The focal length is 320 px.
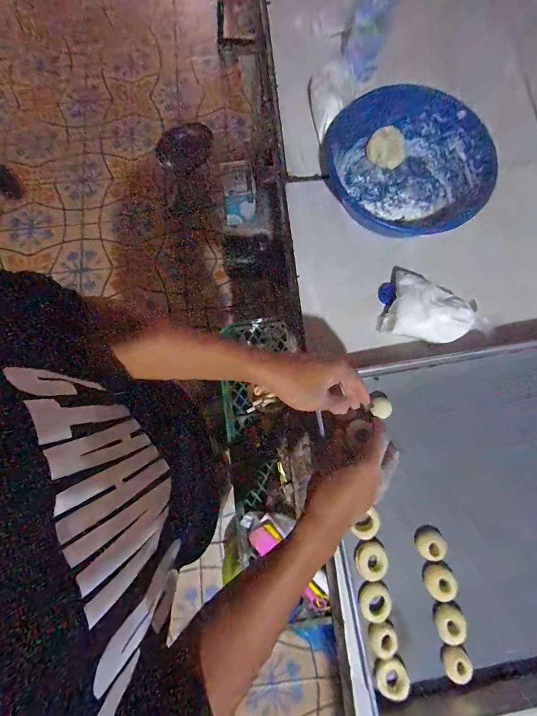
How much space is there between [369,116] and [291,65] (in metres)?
0.247

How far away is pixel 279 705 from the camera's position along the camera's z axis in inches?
49.35

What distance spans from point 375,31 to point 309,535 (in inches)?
30.85

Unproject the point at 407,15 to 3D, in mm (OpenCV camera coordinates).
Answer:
(226, -557, 528)

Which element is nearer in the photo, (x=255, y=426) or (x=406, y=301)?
(x=406, y=301)

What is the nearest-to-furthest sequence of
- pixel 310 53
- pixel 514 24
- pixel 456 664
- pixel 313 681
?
1. pixel 456 664
2. pixel 514 24
3. pixel 310 53
4. pixel 313 681

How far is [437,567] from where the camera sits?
18.58 inches

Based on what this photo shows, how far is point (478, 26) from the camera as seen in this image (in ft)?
1.769

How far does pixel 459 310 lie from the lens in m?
0.489

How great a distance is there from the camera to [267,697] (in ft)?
4.169

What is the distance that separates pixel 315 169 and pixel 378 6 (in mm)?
247

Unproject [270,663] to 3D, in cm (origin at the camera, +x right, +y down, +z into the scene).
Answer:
(0.8, 123.7, 131.1)

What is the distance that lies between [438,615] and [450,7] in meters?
0.931

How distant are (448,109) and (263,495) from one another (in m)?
0.754

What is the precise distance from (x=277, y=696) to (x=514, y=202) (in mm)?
1811

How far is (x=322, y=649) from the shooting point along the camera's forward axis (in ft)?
4.171

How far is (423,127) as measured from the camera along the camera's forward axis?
561 mm

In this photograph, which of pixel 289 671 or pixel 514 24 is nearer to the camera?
pixel 514 24

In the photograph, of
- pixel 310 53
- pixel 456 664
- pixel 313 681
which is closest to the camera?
pixel 456 664

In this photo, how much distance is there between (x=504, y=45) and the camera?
1.820ft

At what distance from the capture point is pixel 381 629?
0.449 m

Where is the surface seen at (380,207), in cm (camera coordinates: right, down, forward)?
(19.6, -26.4, 56.9)

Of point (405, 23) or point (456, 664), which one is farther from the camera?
point (405, 23)
